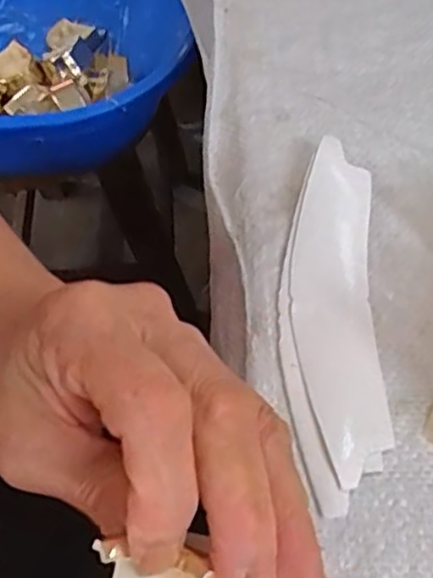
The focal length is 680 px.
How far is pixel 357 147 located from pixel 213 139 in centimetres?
7.9

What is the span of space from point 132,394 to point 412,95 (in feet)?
0.848

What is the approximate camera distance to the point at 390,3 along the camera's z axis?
388 millimetres

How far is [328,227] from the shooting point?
308 mm

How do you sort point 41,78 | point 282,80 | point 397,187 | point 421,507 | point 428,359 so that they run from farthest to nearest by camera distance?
point 41,78 → point 282,80 → point 397,187 → point 428,359 → point 421,507

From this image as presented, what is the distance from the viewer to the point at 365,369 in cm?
27.7

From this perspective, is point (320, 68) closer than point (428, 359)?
No

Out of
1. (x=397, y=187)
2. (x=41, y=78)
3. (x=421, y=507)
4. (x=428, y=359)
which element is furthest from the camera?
(x=41, y=78)

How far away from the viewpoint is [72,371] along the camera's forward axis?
0.171m

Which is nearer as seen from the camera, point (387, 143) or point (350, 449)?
point (350, 449)

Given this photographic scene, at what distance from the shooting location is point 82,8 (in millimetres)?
770

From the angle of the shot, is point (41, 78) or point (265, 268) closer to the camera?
point (265, 268)

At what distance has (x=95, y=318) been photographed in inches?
6.86

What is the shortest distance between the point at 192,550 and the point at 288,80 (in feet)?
0.855

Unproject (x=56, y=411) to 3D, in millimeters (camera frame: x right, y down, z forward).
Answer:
(-44, 33, 191)

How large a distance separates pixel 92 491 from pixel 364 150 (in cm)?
21.9

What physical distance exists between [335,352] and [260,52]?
0.182m

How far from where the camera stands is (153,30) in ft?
2.418

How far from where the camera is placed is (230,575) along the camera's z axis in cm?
15.9

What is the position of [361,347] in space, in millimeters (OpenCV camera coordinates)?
(61, 24, 283)

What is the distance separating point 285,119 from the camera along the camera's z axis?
34.5cm

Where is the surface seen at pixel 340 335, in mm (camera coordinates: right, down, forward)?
(52, 19, 285)
